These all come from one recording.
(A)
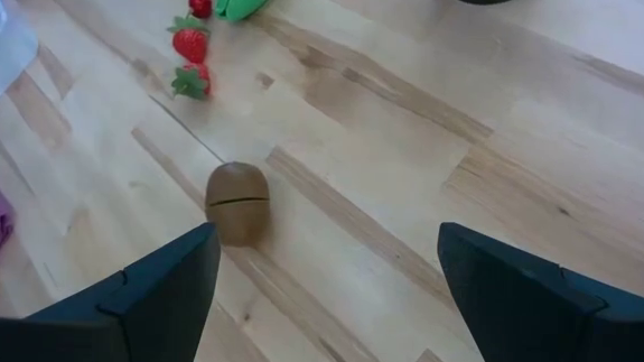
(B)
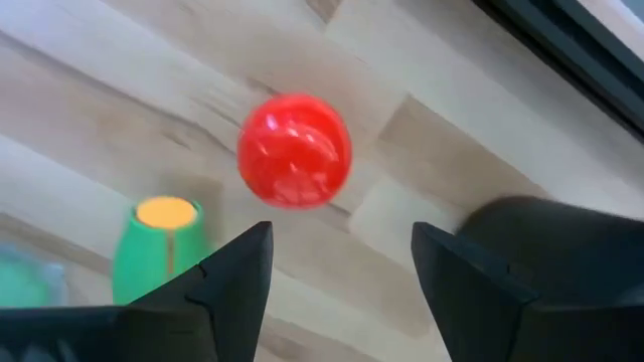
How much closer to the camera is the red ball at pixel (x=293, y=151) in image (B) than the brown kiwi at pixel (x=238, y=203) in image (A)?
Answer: 4.9 inches.
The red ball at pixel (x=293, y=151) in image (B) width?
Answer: 2.1 inches.
